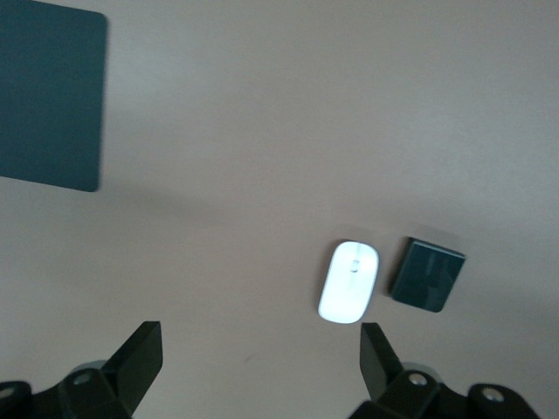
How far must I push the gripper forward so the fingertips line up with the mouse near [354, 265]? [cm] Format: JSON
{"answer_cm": 24.7}
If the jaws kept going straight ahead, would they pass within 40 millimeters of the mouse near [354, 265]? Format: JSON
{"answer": false}
